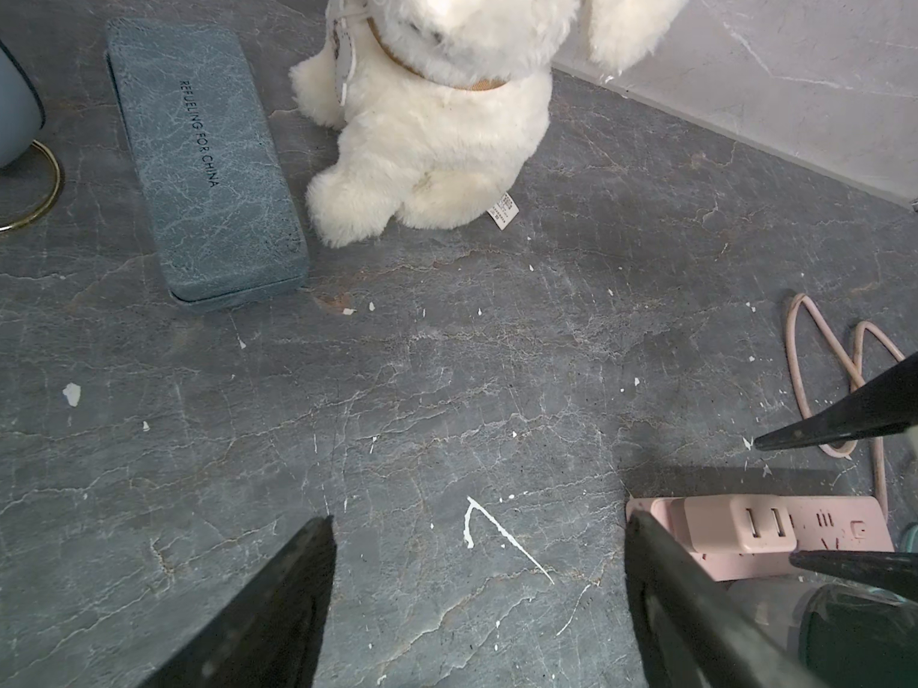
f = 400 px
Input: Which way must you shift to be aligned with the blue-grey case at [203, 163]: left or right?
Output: Left.
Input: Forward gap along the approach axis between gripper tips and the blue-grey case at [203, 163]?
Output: About 16.1 centimeters, forward only.
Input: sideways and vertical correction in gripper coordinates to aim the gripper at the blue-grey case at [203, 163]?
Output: You'd move 14.6 centimeters left and 5.8 centimeters up.
